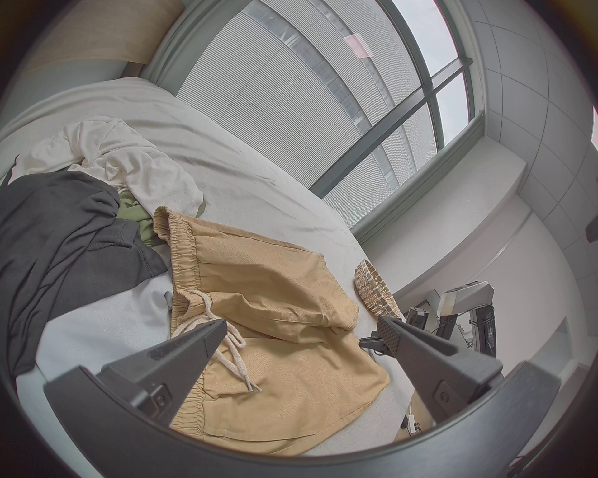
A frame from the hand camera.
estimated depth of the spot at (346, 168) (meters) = 1.33
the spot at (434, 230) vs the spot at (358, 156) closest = spot at (358, 156)
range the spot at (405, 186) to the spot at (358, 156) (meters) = 0.78
